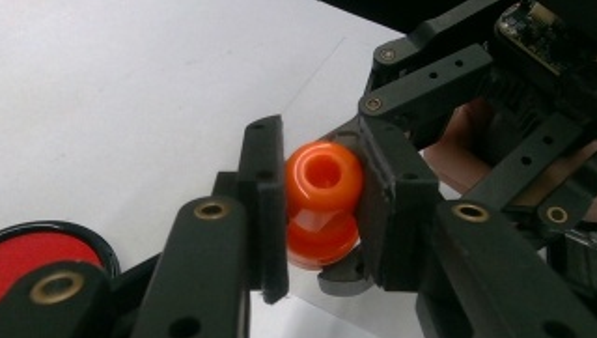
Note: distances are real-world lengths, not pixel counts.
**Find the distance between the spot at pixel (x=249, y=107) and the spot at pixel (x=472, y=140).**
Approx. 16.6 centimetres

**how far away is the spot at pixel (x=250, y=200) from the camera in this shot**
Approx. 8.2 centimetres

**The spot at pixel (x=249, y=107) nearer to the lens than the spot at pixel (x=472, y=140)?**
No

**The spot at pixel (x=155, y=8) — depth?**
Approx. 36.8 centimetres

